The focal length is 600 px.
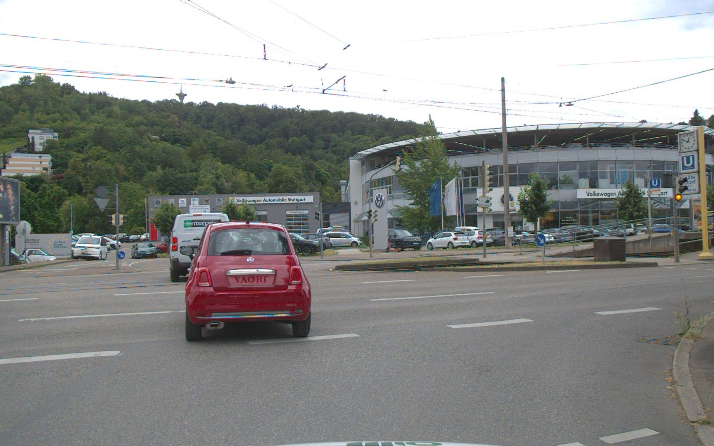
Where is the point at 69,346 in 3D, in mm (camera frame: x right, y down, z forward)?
(-3765, 1551, 7709)

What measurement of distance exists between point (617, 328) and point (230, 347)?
5627 millimetres

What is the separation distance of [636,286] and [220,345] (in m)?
10.5

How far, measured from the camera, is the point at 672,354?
23.7 ft

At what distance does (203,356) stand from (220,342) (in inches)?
24.7

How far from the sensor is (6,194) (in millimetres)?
38178

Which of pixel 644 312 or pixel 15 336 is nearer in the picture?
pixel 15 336

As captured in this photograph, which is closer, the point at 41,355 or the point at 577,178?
the point at 41,355

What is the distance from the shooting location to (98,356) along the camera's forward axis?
6.83m

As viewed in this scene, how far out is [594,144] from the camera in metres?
71.7

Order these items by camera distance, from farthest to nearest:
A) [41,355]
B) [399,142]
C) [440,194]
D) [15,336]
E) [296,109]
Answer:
1. [399,142]
2. [440,194]
3. [296,109]
4. [15,336]
5. [41,355]

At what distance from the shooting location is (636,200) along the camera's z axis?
185ft

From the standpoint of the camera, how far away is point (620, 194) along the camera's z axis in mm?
71156

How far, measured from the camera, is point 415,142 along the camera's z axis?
2774 inches

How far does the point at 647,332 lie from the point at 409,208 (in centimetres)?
6390

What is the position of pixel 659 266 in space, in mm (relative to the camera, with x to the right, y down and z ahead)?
(9829, 1486, 19883)

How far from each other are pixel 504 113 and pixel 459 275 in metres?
33.4

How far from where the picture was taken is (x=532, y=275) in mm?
17227

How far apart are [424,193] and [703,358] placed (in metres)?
62.9

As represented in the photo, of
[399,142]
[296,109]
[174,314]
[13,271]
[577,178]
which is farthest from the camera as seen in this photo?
[399,142]

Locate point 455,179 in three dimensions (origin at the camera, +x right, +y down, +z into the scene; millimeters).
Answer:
(10254, -4228, 66421)

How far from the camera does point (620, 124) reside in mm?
70198

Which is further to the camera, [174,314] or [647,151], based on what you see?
[647,151]
